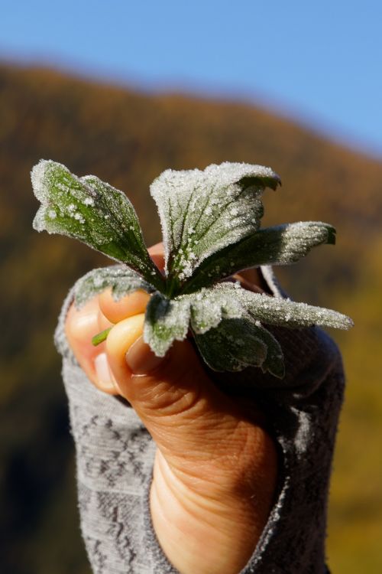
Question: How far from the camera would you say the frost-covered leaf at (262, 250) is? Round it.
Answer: About 42 centimeters.

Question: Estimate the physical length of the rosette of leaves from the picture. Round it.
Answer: About 12 centimeters.

